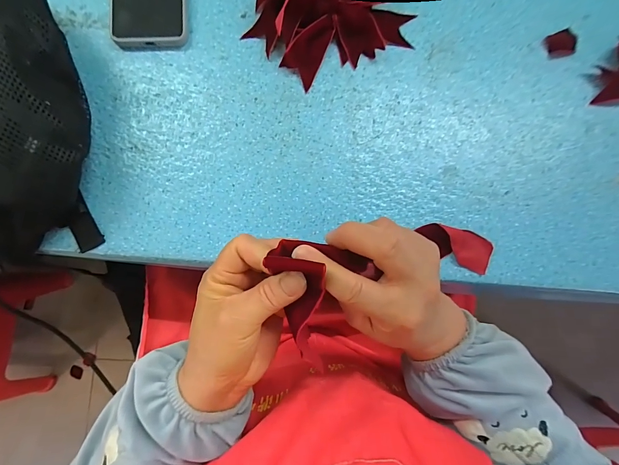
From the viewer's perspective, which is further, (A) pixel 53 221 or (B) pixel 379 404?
(A) pixel 53 221

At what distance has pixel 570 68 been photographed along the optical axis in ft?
1.139

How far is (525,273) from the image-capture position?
324 millimetres

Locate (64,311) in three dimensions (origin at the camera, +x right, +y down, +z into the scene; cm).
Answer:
(-73.6, 23.8, 97.5)

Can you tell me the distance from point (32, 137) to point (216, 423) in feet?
0.867

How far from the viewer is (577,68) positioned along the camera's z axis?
347 millimetres

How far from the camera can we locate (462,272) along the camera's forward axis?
32.4 cm

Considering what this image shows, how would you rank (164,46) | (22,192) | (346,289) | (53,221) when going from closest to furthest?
(346,289)
(22,192)
(53,221)
(164,46)

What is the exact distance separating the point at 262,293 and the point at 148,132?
0.233m

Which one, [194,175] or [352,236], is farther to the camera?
[194,175]

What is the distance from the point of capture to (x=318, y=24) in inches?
12.99

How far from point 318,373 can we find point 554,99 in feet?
1.219

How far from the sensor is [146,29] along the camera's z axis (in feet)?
1.078

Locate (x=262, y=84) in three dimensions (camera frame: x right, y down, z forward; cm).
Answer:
(-4.9, -15.5, 34.0)

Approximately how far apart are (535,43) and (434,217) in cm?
22.4

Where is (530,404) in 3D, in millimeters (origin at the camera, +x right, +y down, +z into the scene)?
(183, 142, 268)

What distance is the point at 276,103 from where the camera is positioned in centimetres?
34.0

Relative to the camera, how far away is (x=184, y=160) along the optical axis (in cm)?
33.3

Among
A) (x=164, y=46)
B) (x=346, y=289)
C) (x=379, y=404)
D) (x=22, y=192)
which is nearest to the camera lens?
(x=346, y=289)

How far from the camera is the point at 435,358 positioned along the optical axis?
0.841 ft

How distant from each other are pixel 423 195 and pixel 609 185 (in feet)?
0.631

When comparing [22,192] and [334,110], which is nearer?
[22,192]

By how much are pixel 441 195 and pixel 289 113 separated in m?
0.177
